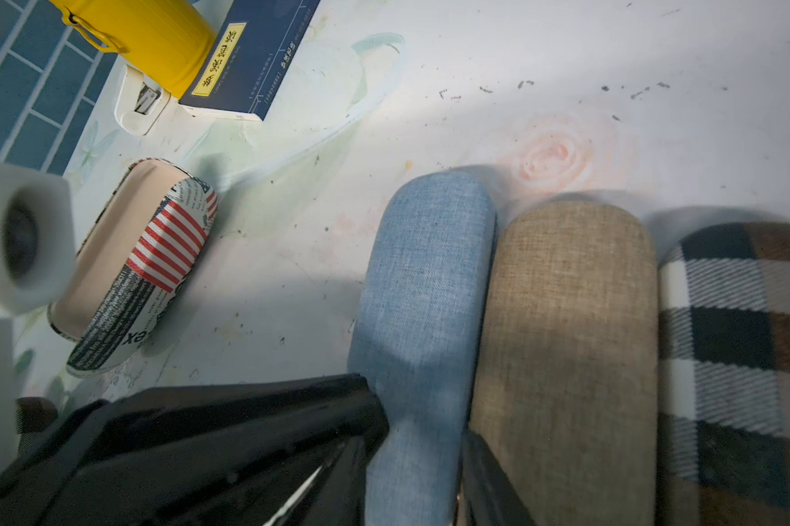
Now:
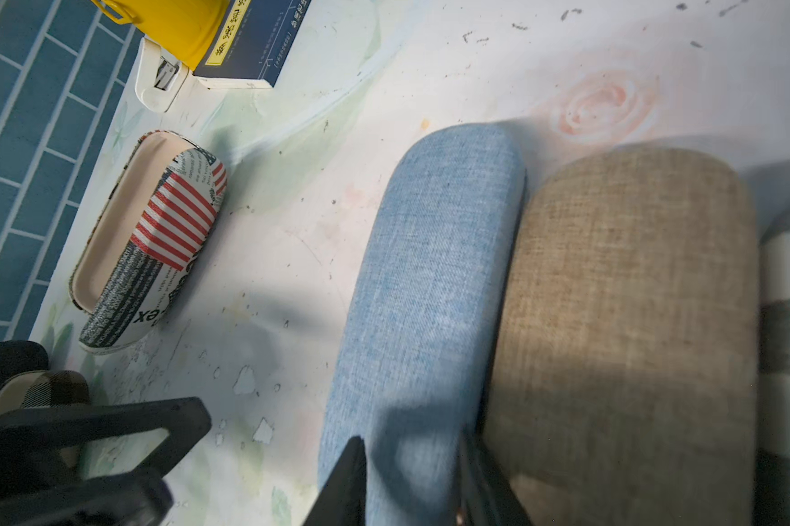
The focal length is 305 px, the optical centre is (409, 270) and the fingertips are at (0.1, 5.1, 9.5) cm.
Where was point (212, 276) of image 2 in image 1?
[202, 298]
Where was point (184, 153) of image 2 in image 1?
[182, 182]
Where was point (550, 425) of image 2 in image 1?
[524, 408]
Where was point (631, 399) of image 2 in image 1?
[580, 384]
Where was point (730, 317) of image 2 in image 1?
[641, 324]
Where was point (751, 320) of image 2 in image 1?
[653, 326]
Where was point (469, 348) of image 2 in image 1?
[461, 356]
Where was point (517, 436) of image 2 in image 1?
[499, 419]
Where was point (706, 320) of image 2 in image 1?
[626, 326]
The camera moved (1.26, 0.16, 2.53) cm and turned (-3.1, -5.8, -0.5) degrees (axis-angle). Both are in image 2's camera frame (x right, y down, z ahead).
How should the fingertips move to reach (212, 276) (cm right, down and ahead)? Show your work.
In image 1: (202, 298)
Lens distortion: small
Corrected for the turn = (202, 298) rotated by (3.1, 5.8, 0.5) degrees = (245, 279)
Disparity in x = 245 - 212 = 33 px
Pixels from centre = 245 - 409 = -164 px
Depth = (focal length * move right - pixels from centre * move ahead) / disparity = (305 * 1.26 - (-164) * 2.53) / 33 = (384.3 - (-414.92)) / 33 = 799.22 / 33 = 24.2 cm
Right of the camera = (x - centre x) * depth / focal length = (212 - 409) * 24.2 / 305 = -15.6 cm
Down from the camera = (y - centre y) * depth / focal length = (276 - 270) * 24.2 / 305 = 0.5 cm
Offset = (right, down, depth) - fingertips = (-15.6, 0.5, 24.2) - (0.1, 5.1, 9.5) = (-15.7, -4.6, 14.7) cm
Between the fingers? no
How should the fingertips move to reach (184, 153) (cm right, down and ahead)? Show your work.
In image 1: (182, 182)
Lens distortion: small
Corrected for the turn = (182, 182) rotated by (3.1, 5.8, 0.5) degrees = (224, 169)
Disparity in x = 224 - 184 = 40 px
Pixels from centre = 224 - 409 = -185 px
Depth = (focal length * move right - pixels from centre * move ahead) / disparity = (305 * 1.26 - (-185) * 2.53) / 40 = (384.3 - (-468.05)) / 40 = 852.35 / 40 = 21.3 cm
Right of the camera ~ -15.7 cm
Down from the camera ~ -7.7 cm
Offset = (right, down, depth) - fingertips = (-15.7, -7.7, 21.3) - (0.1, 5.1, 9.5) = (-15.8, -12.8, 11.8) cm
Between the fingers? no
